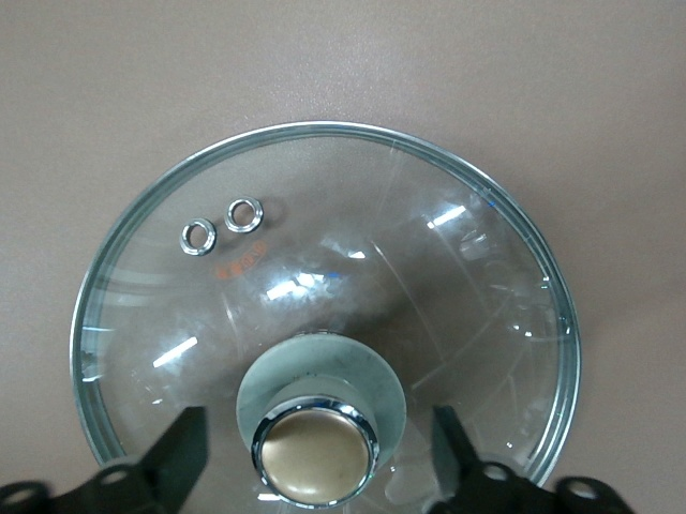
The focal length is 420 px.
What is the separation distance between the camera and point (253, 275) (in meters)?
0.193

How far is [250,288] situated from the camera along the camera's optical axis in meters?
0.194

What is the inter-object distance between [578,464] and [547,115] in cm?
17.6

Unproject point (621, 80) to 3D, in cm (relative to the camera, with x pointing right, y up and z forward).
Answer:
(11.9, 7.8, 17.8)

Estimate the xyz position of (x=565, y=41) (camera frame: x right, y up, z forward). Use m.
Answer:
(0.093, 0.094, 0.175)

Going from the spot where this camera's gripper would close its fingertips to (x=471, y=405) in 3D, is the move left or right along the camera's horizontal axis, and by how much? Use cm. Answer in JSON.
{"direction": "right", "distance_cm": 7.2}

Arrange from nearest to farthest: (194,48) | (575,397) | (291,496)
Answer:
(291,496)
(194,48)
(575,397)

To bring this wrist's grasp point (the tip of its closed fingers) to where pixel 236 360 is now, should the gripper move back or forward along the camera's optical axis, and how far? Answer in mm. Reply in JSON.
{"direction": "forward", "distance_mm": 37}

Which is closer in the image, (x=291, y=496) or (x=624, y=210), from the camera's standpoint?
(x=291, y=496)

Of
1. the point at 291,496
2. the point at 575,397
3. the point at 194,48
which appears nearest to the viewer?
the point at 291,496

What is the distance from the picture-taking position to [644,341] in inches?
7.93

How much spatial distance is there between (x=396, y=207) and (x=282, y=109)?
65mm

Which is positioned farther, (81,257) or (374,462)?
(81,257)

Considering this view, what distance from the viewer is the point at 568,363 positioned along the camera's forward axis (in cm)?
19.9

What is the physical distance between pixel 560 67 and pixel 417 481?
0.685 ft

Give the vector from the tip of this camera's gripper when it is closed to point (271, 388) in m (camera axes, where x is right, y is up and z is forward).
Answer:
(-0.020, 0.012, 0.002)

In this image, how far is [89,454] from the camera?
0.695 feet

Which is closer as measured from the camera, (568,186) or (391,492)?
(568,186)

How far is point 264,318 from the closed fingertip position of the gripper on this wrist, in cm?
5.6

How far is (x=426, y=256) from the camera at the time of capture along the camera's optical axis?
0.192 meters

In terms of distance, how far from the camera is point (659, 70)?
177 millimetres

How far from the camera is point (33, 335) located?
199 millimetres

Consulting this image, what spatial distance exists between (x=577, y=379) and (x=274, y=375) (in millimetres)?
145

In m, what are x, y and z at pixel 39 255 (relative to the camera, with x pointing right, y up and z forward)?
(-0.143, 0.003, 0.191)

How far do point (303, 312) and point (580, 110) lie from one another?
0.502 ft

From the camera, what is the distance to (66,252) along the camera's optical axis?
0.191 metres

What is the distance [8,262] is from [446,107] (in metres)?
0.213
